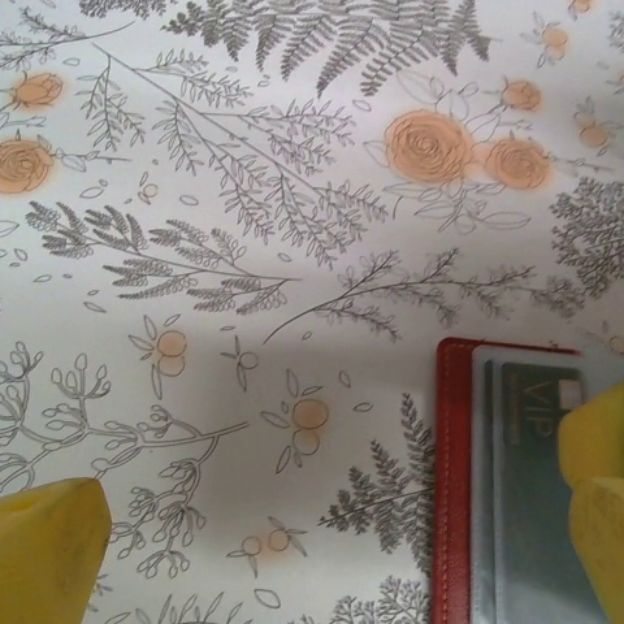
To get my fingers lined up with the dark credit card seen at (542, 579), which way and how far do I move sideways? 6.3 cm right
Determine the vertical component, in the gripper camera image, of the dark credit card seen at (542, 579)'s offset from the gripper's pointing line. 8.2 cm down
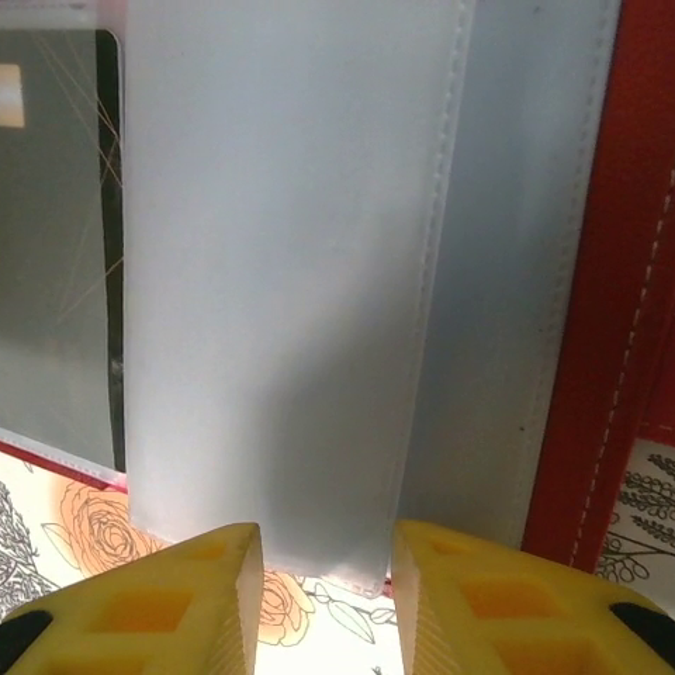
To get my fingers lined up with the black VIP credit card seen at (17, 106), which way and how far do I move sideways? 5.8 cm left
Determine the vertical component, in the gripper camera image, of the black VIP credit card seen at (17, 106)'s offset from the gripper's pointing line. 6.8 cm up
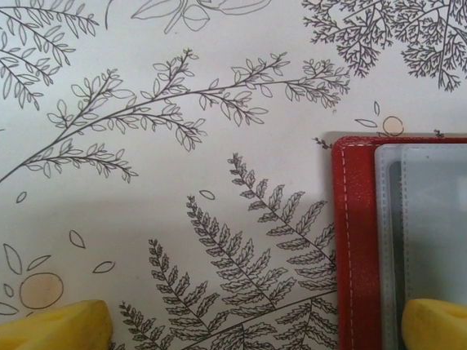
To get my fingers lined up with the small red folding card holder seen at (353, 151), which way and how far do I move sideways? 2.8 cm right
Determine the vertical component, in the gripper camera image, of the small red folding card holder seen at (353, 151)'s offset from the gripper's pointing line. 4.0 cm up
